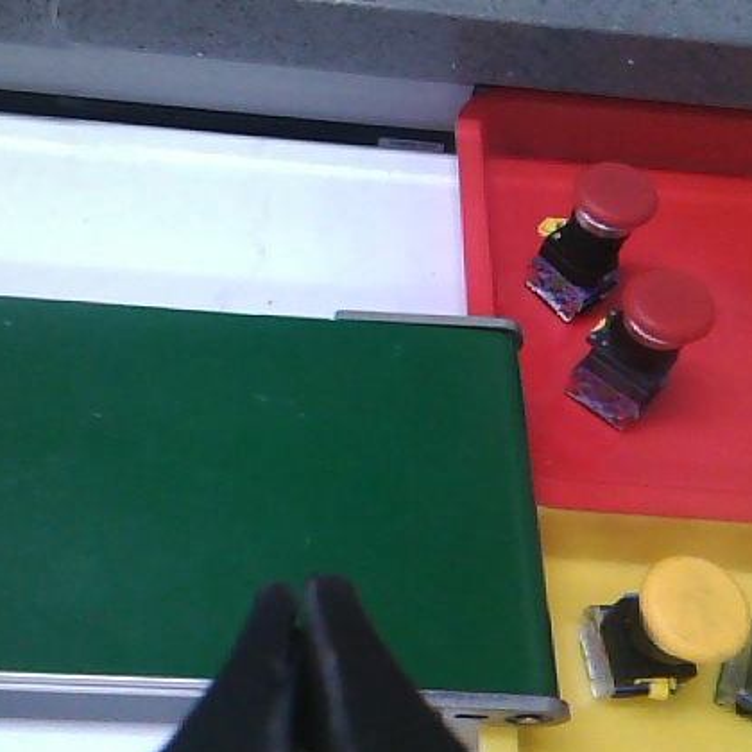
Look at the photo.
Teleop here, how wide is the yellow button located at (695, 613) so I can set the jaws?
3.6 cm
